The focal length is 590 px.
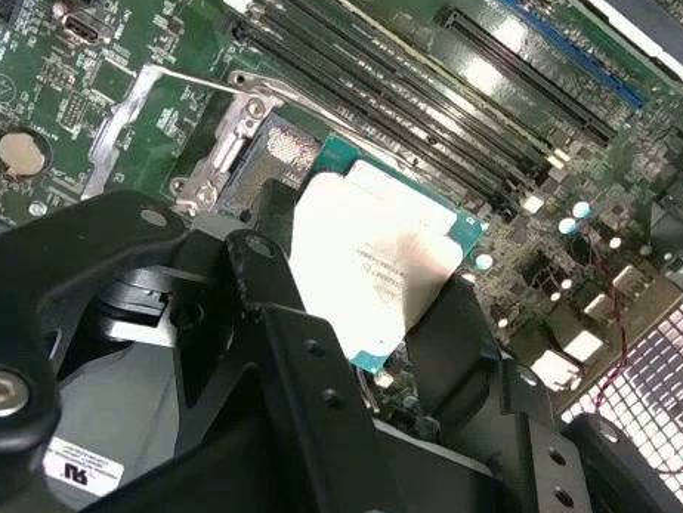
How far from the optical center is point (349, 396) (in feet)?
0.262

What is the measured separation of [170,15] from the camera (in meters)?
0.242

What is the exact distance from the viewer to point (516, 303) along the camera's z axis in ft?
1.000

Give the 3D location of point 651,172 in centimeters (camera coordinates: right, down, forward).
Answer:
(14.3, -3.9, 27.6)

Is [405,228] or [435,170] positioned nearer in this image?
[405,228]

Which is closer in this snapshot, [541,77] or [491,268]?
[541,77]

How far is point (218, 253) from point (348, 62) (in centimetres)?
15.7

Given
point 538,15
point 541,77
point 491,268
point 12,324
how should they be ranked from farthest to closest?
1. point 491,268
2. point 541,77
3. point 538,15
4. point 12,324

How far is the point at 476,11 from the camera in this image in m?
0.244

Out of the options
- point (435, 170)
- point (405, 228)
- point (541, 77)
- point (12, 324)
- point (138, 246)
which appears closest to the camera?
point (12, 324)

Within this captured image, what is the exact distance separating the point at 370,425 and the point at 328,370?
1.0 centimetres

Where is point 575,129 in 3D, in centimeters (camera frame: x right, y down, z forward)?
(10.2, -5.5, 26.0)

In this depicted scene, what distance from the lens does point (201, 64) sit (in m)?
0.250

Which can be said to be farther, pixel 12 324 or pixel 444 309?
pixel 444 309

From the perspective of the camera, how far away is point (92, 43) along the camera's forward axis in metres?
0.234

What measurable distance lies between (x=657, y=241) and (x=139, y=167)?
24.8cm

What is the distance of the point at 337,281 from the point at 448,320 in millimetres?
29

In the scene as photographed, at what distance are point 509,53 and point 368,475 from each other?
22.0 cm

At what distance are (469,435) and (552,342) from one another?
0.196 meters

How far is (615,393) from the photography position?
0.267 m

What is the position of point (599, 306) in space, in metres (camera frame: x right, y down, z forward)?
(0.126, 0.025, 0.288)

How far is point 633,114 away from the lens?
264 millimetres

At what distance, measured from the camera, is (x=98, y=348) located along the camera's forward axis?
0.097 metres
